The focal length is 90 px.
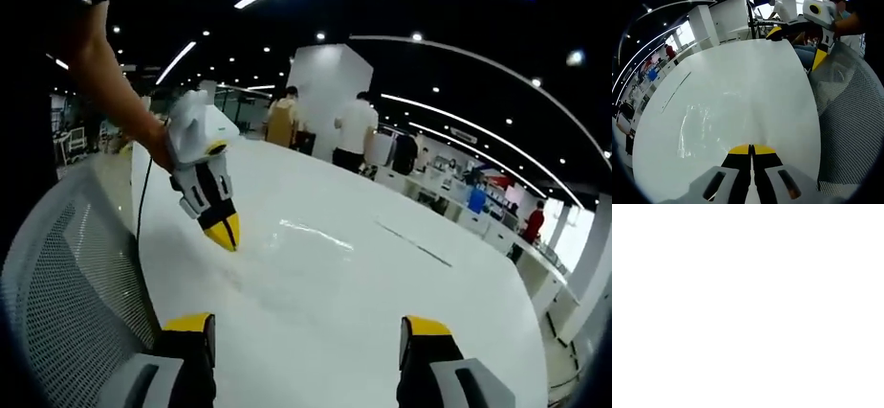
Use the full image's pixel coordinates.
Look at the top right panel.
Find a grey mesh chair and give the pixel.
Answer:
(850, 123)

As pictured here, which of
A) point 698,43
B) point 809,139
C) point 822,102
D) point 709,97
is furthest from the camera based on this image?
point 698,43

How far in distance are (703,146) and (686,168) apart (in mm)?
84

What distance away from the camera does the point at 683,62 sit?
720mm

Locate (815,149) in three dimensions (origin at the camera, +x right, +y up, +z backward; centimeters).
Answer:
(12.5, -8.9, -12.5)

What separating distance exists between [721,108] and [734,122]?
0.186 ft

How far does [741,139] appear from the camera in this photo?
169 millimetres

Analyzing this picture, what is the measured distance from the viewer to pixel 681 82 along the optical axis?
39.2 cm

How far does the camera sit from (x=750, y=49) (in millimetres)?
464

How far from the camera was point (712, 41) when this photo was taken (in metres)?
3.005

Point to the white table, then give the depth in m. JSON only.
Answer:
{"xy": [739, 68], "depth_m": 0.335}

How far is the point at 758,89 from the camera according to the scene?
245 millimetres

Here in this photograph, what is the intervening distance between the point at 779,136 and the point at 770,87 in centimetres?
13.6

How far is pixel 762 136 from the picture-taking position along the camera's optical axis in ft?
0.545

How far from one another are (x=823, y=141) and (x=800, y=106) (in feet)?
0.336

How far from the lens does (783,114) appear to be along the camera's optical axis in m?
0.187

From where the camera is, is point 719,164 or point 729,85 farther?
point 729,85

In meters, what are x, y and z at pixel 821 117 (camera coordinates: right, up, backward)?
(0.169, -0.034, -0.166)

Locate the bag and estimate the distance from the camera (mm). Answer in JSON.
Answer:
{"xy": [718, 123], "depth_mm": 200}

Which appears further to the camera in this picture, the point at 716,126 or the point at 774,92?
the point at 774,92
